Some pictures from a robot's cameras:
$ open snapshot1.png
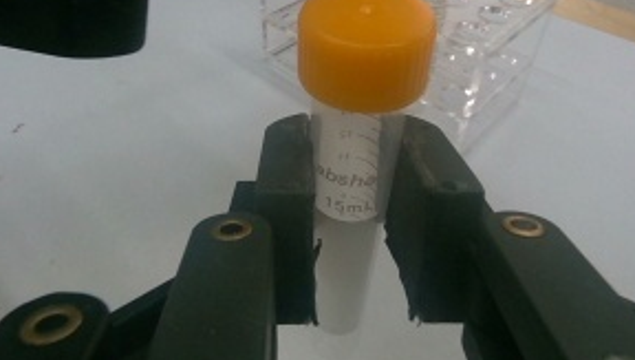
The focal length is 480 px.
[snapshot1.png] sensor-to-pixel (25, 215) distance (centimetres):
23.3
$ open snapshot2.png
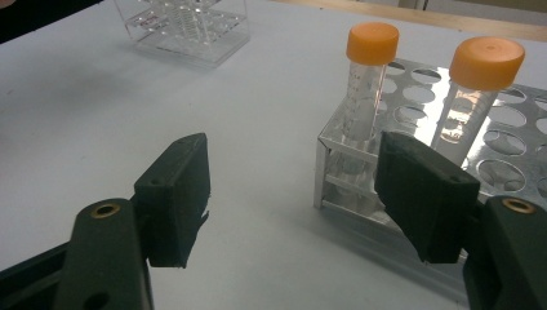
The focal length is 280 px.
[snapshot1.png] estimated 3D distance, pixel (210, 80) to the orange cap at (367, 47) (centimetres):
27.3
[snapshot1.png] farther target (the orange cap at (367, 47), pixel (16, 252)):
pixel (16, 252)
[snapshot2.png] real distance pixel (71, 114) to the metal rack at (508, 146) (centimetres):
37.9
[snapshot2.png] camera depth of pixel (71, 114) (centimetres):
30.4
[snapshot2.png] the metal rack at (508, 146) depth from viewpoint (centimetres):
14.2
